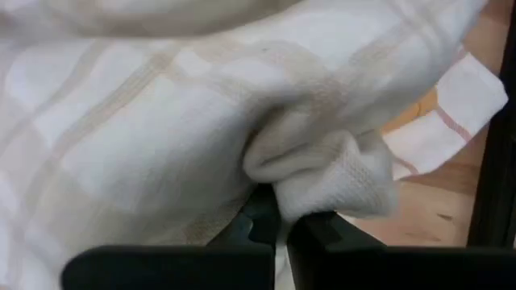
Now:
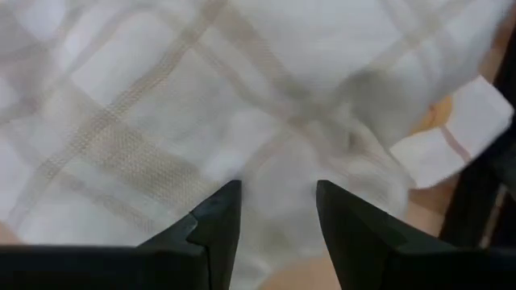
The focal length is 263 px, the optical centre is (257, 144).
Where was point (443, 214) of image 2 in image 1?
[472, 195]
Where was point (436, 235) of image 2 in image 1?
[468, 216]
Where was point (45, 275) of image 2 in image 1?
on the gripper
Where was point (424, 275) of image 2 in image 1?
on the gripper
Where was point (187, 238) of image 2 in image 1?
on the gripper
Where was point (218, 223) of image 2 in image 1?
on the gripper
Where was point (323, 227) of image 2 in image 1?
on the gripper
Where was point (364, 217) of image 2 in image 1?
on the gripper
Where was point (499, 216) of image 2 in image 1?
out of view
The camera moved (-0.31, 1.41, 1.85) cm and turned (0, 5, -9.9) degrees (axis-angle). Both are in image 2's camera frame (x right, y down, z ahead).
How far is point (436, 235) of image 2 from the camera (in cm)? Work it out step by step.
In image 1: (468, 216)
Lens distortion: small
Without the rotation = (468, 216) rotated by (0, -5, 9.9) degrees = (419, 243)
Parallax in x = 419 - 436 = -17 px
Pixels from centre = 419 - 257 = 162 px
Depth = (focal length × move right - pixels from centre × move ahead) / parallax = (263 × (-0.31) - 162 × 1.85) / (-17) = (-81.53 - 299.7) / (-17) = -381.23 / (-17) = 22.4 cm
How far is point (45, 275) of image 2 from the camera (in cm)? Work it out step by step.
In image 1: it moves with the camera, so can't triangulate
Depth by eye ≈ 3.5 cm
